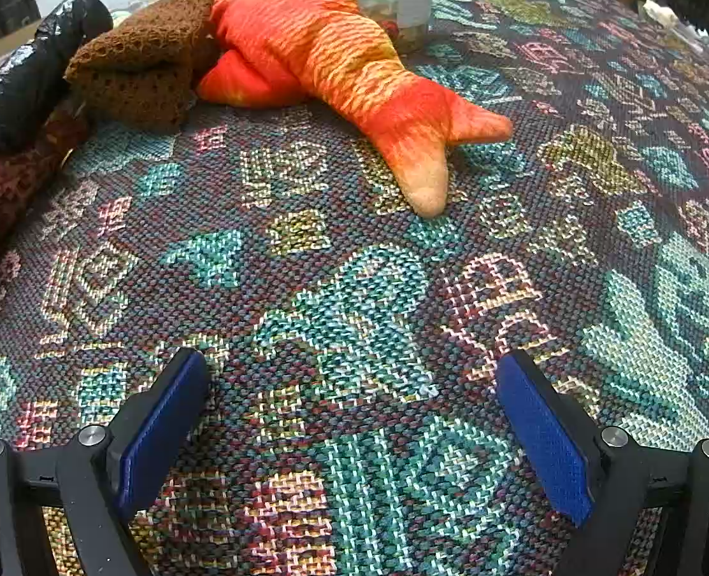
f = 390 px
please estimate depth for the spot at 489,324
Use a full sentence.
The depth of the spot at 489,324 is 5.0 inches.

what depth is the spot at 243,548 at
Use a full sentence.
The scene depth at the spot at 243,548 is 3.5 inches.

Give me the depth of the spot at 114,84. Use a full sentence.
The image puts the spot at 114,84 at a depth of 6.2 inches.

